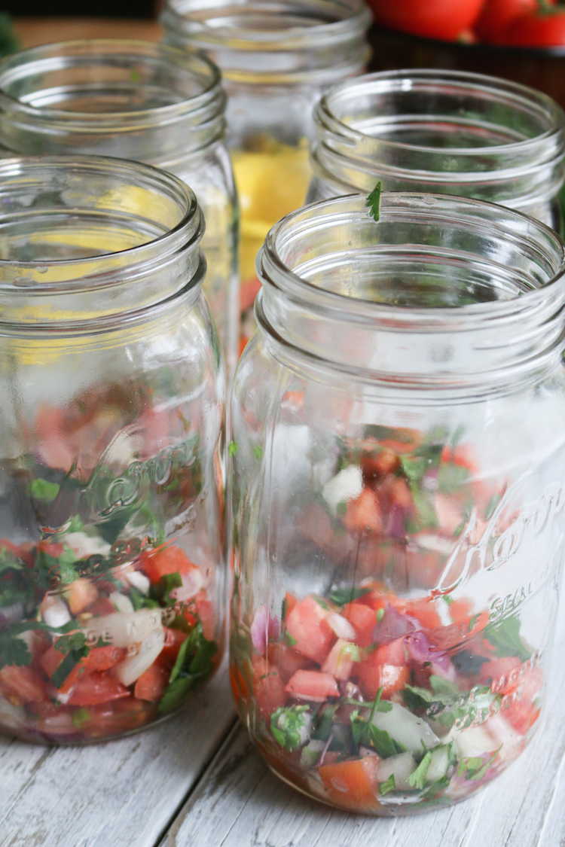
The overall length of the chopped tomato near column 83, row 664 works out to 2.7 centimetres.
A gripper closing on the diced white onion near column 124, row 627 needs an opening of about 1.1 centimetres.
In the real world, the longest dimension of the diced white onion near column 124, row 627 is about 2.5 centimetres.
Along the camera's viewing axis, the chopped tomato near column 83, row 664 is 45.4 centimetres out.
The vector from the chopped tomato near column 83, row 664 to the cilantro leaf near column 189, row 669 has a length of 3.9 centimetres.
